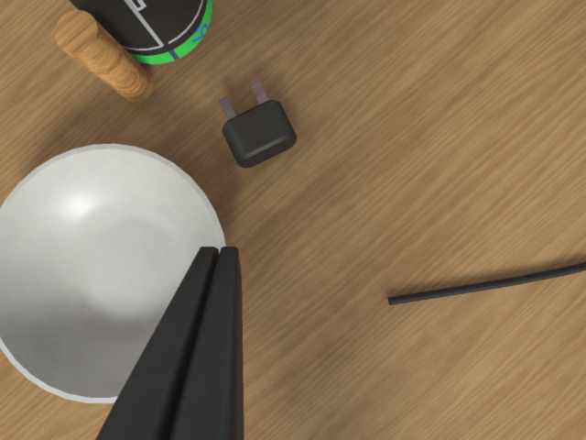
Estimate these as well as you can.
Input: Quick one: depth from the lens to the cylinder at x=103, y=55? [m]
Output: about 0.194 metres
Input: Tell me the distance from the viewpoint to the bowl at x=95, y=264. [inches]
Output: about 9.3 inches
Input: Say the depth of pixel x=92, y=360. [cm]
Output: about 21.7 centimetres
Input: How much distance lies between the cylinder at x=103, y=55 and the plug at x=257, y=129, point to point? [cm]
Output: about 9.0 centimetres
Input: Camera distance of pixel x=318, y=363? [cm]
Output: about 22.5 centimetres
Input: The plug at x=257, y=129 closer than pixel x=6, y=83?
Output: yes
